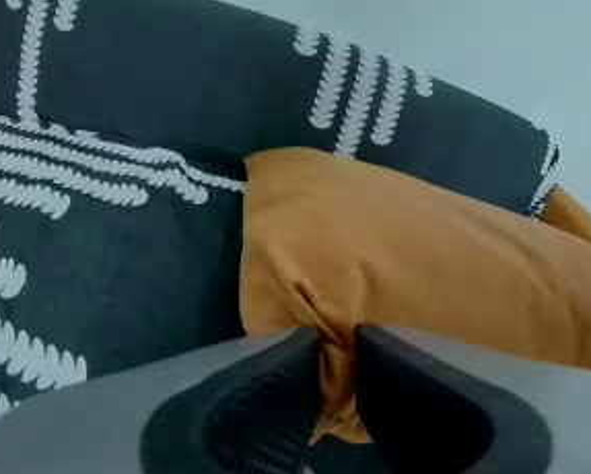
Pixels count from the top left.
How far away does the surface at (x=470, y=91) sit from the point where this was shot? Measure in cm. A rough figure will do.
Depth: 62 centimeters.

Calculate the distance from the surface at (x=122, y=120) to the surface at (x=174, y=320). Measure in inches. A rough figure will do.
About 17 inches.

